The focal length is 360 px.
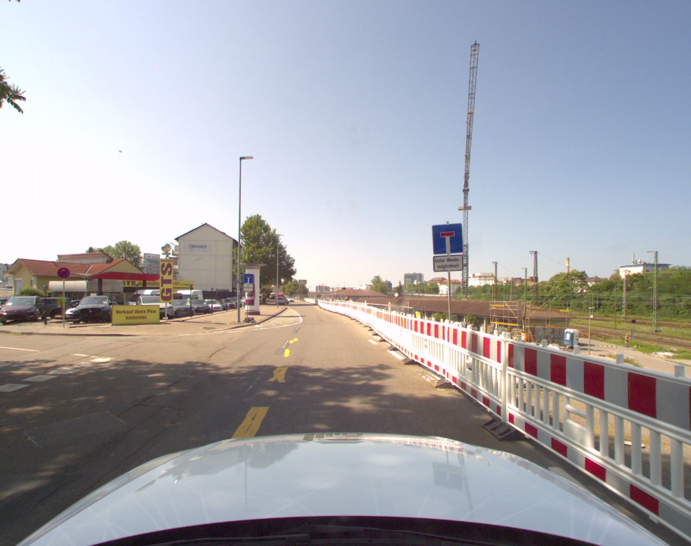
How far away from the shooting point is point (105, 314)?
2101cm

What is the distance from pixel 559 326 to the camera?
4540cm

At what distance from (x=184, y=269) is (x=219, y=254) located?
7108mm

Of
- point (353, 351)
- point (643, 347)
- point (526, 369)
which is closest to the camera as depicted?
point (526, 369)

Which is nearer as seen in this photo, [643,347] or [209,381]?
[209,381]

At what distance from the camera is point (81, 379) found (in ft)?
21.7

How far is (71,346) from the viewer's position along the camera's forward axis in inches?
460

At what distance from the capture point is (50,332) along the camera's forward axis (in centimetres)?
1656

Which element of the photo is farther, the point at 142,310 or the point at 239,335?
the point at 142,310

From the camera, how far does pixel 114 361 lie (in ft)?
28.0

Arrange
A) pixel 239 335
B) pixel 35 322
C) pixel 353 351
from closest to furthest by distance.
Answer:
pixel 353 351, pixel 239 335, pixel 35 322

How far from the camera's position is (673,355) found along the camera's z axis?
4056 centimetres

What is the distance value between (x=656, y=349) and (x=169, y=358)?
54521mm

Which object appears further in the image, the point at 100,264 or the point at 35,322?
the point at 100,264

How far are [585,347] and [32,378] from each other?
181ft

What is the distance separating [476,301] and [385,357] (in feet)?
190

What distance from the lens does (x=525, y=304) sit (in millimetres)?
52154

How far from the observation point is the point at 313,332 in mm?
15808

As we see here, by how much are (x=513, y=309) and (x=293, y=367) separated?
166 ft

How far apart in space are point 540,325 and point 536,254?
114 feet

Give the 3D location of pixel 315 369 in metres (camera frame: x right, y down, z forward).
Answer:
(-0.65, 2.01, 7.55)

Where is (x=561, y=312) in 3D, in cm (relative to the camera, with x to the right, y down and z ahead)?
(2905, 529, 5058)

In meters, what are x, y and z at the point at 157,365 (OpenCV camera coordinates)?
(-4.36, 2.11, 8.10)
